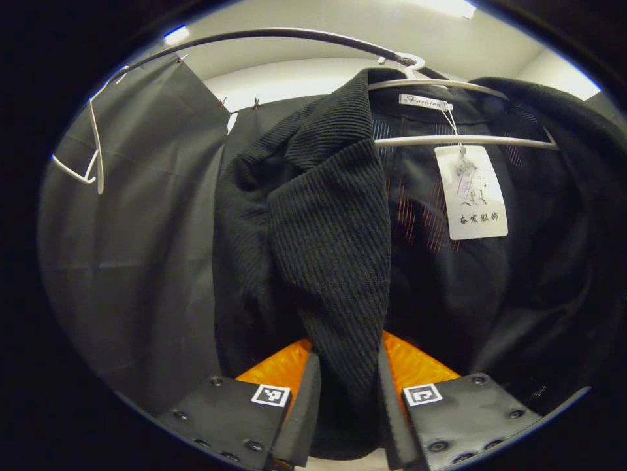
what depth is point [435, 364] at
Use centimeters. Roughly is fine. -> 7 centimeters
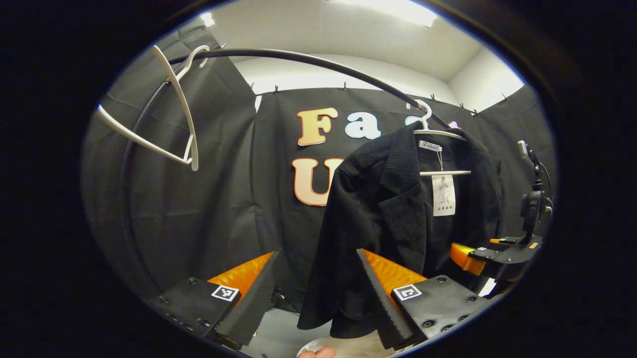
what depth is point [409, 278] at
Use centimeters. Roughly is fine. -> 8 centimeters
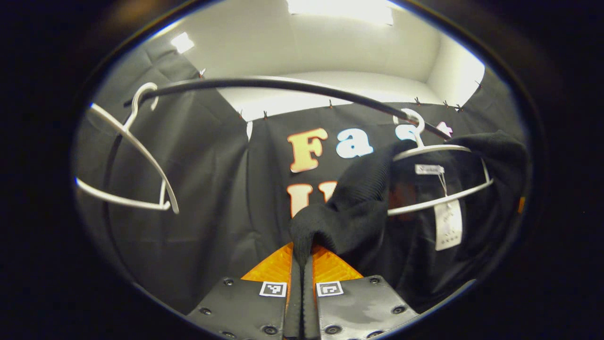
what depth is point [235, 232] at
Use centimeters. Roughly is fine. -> 78 centimeters
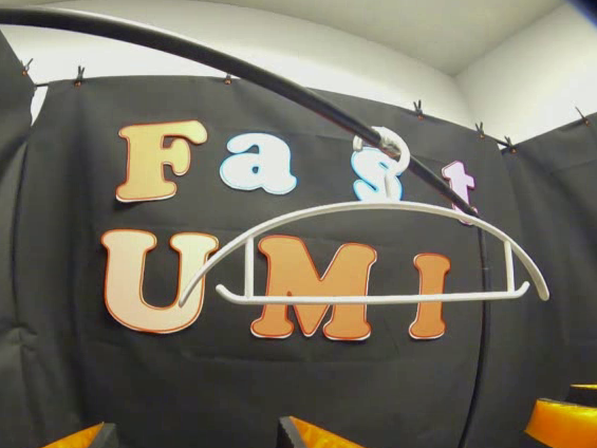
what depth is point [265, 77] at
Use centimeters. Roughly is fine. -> 23 centimeters
